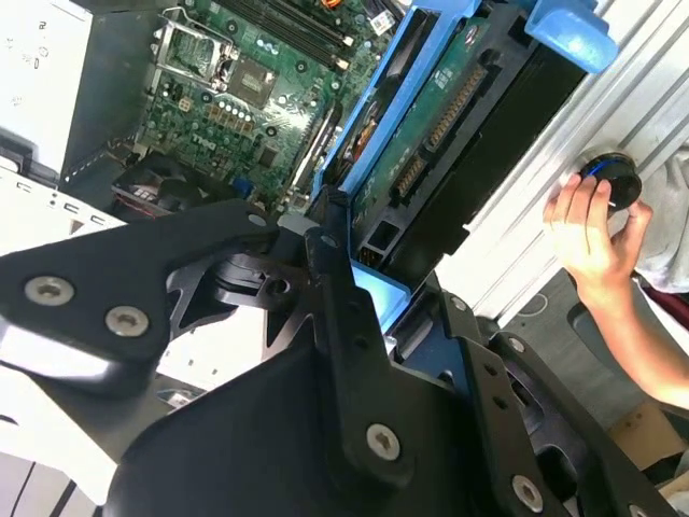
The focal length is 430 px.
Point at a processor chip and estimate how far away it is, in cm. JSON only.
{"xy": [252, 81], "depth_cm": 43.4}
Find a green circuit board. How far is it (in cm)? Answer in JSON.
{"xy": [250, 131], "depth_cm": 46.3}
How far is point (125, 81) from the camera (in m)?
0.382
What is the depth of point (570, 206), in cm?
46.7
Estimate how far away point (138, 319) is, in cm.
6.8
